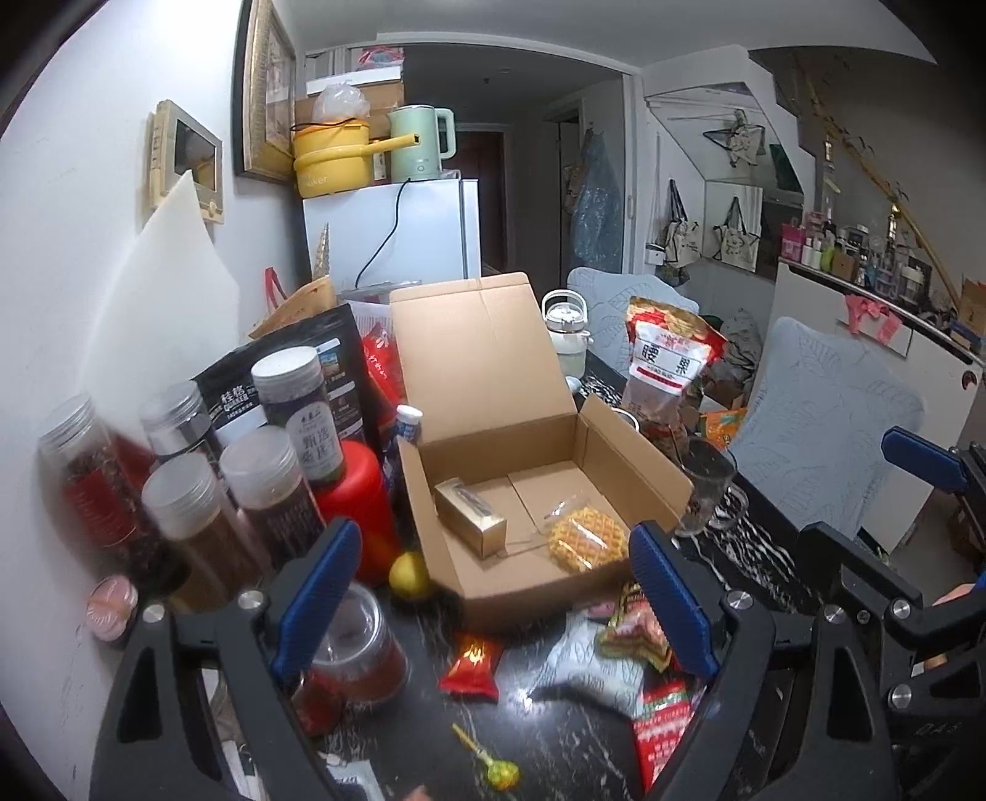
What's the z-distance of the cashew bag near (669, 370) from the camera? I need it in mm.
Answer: 523 mm
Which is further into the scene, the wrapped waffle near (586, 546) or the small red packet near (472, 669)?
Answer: the wrapped waffle
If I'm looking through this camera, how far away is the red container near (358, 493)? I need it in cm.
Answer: 32.8 cm
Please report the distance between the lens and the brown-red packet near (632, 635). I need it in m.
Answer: 0.275 m
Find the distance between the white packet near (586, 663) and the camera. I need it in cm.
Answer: 27.2 cm
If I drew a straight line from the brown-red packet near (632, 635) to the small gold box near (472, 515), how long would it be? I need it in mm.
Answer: 223 mm
